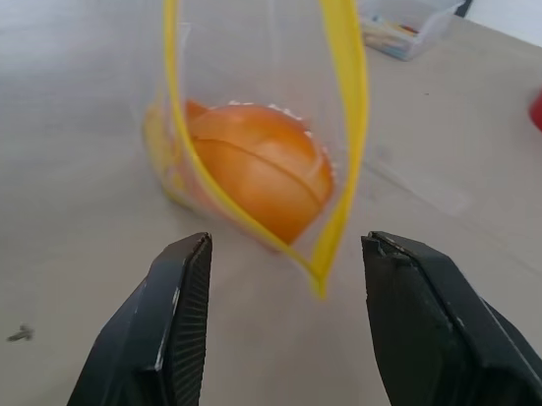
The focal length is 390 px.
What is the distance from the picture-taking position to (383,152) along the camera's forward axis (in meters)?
0.268

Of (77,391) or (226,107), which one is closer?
(77,391)

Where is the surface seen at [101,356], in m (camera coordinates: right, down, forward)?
(-0.027, 0.024, 0.060)

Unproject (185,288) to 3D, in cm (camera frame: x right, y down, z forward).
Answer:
(-1.6, 1.6, 7.0)

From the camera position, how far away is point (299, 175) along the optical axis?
145 mm

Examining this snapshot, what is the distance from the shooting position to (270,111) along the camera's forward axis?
0.534 feet

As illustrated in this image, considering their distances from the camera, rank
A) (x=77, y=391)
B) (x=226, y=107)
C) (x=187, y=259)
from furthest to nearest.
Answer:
(x=226, y=107), (x=187, y=259), (x=77, y=391)

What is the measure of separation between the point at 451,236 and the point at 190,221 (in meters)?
0.143

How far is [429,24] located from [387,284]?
373 millimetres

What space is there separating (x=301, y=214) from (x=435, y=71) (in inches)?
12.70

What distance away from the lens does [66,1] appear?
1.213 ft

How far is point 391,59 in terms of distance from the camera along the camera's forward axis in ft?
1.295

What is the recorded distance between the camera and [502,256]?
215 millimetres

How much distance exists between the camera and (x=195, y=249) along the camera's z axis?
0.280ft

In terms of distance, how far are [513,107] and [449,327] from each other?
0.372 m

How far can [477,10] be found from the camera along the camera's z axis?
0.732 metres

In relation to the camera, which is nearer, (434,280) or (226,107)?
(434,280)

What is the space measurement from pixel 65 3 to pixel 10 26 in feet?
0.230

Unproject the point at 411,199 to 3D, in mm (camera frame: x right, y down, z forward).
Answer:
(85, -2, 239)

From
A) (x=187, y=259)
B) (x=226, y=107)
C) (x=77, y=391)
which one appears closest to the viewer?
(x=77, y=391)

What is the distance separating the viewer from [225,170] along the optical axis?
0.475 feet

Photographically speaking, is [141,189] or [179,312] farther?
[141,189]
